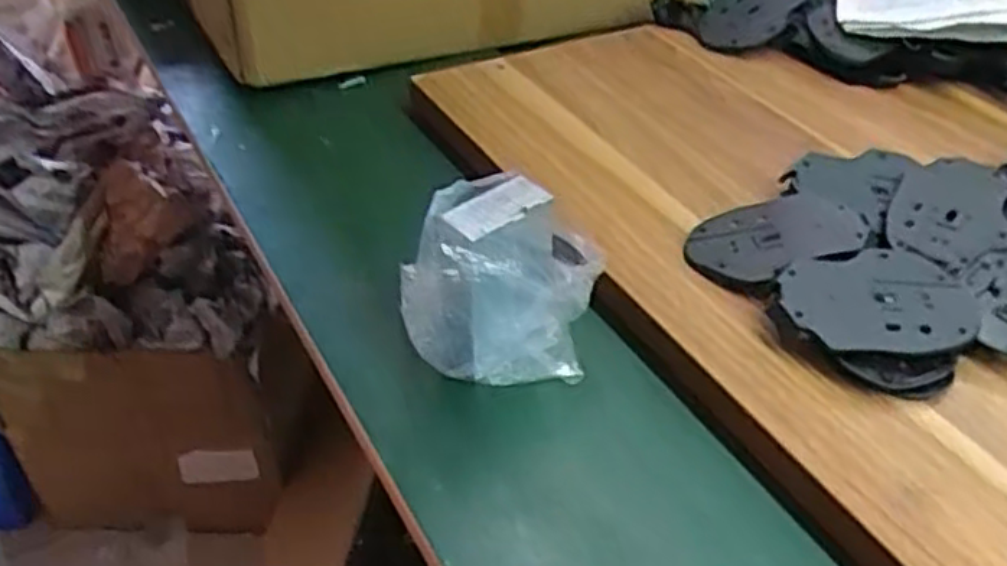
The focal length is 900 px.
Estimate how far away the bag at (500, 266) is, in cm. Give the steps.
Edge pixels: (502, 171), (502, 386)
Physical span ≈ 12.3 cm
Apparent span = 386 - 171 = 215 px
Depth = focal length * physical span / apparent span = 900 * 12.3 / 215 = 51.5 cm
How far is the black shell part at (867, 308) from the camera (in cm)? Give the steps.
Edge pixels: (778, 295), (981, 306)
Physical span ≈ 11.7 cm
Apparent span = sqrt((981 - 778)^2 + (306 - 295)^2) = 203 px
Depth = focal length * physical span / apparent span = 900 * 11.7 / 203 = 51.9 cm
